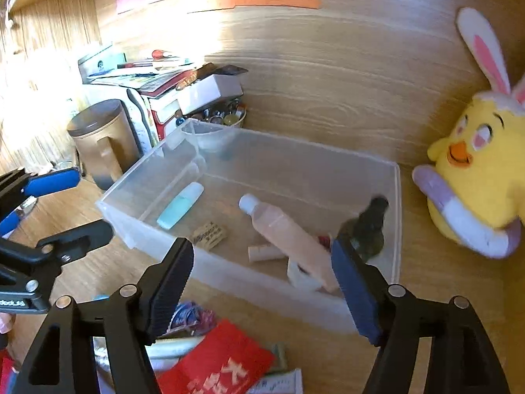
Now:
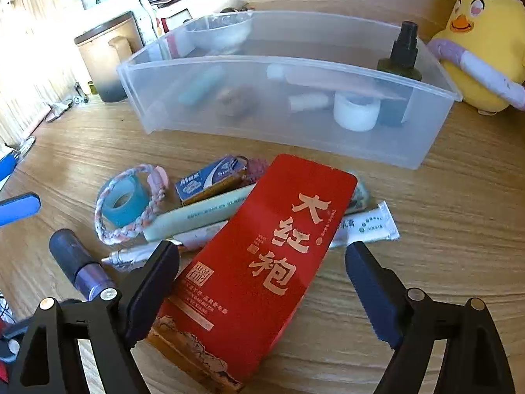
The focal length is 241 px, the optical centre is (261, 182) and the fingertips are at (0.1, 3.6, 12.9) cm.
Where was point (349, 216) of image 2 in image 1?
[266, 377]
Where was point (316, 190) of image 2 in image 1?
[241, 359]
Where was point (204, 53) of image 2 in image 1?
[189, 160]
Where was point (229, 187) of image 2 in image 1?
[182, 336]
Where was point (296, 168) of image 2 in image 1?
[231, 339]
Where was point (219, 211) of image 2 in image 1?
[172, 353]
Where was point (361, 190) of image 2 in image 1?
[281, 359]
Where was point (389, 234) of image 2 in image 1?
[294, 393]
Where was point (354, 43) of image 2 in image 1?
[333, 178]
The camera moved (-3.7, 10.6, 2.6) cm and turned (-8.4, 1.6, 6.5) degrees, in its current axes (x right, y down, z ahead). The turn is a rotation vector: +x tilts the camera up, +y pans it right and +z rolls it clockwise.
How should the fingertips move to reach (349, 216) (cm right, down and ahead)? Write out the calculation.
Match in image 1: (266, 377)
Lens distortion: too large to triangulate
Estimated depth ≈ 13.1 cm
Right of the camera ≈ 5.1 cm
Down from the camera ≈ 2.0 cm
Offset = (right, down, depth) - fingertips = (5.1, 2.0, 13.1) - (0.1, 3.6, 12.9) = (5.0, -1.6, 0.2) cm
Would closing now pinch that exact spot? maybe
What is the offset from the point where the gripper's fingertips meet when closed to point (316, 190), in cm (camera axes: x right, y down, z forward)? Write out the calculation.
Match in image 1: (241, 359)
Lens distortion: too large to triangulate
Estimated depth ≈ 12.9 cm
Right of the camera = (x - centre x) * depth / focal length = (316 - 261) * 12.9 / 241 = 2.9 cm
Down from the camera = (y - centre y) * depth / focal length = (190 - 182) * 12.9 / 241 = 0.4 cm
Offset = (right, down, depth) - fingertips = (2.9, 0.4, 12.9) - (0.1, 3.6, 12.9) = (2.8, -3.2, 0.0) cm
Would closing now pinch that exact spot? no
